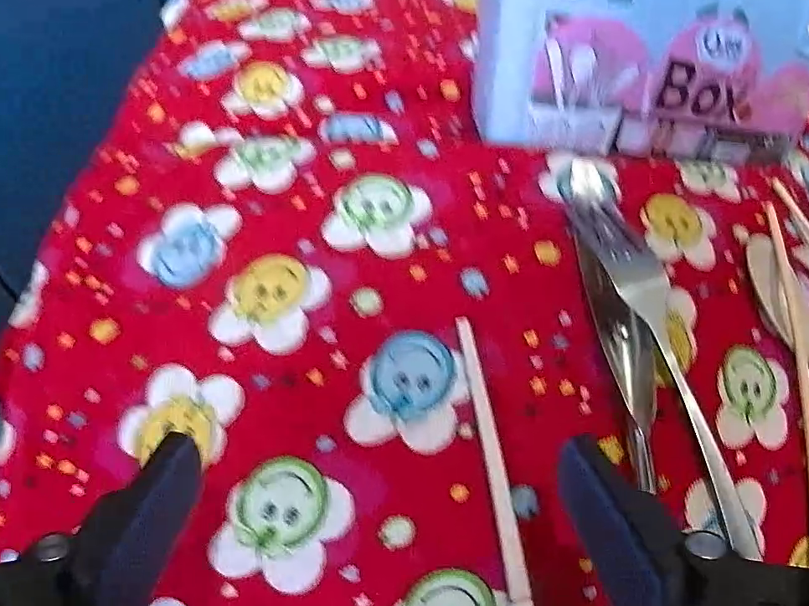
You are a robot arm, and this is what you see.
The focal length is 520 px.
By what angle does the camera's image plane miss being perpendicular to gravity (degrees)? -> Roughly 33°
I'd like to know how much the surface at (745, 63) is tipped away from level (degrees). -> Roughly 85°
